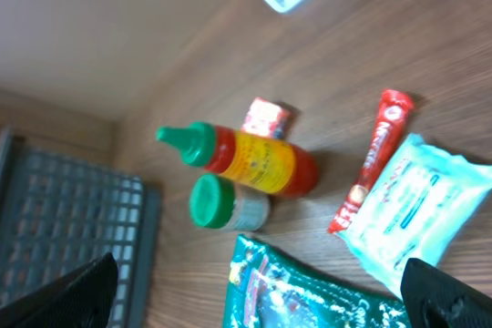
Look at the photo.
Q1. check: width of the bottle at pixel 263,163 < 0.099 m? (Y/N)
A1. Y.

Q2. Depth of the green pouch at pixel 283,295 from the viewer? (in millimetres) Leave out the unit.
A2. 318

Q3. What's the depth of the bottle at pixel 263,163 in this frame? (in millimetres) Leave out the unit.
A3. 284

